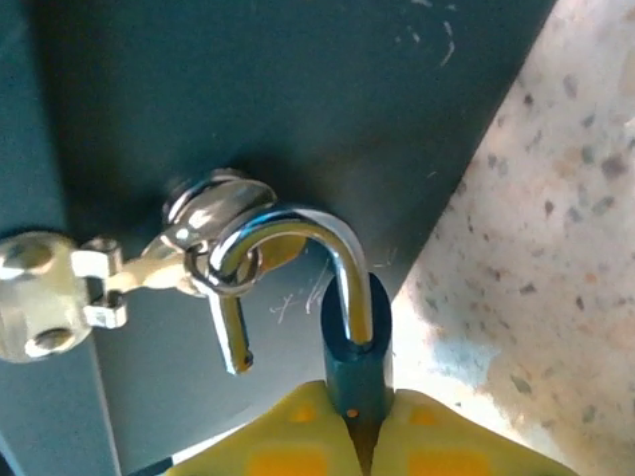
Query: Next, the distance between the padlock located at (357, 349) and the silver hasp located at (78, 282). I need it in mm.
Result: 38 mm.
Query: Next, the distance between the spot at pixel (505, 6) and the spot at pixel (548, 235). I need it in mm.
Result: 32 mm.
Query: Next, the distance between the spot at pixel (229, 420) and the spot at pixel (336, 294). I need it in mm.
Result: 59 mm.
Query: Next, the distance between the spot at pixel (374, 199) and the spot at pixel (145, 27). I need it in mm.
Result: 43 mm.
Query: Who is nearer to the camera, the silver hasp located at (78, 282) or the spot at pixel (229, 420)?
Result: The silver hasp located at (78, 282).
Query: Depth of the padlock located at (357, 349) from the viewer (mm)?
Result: 78 mm.
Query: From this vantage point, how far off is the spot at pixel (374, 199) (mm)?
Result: 83 mm.
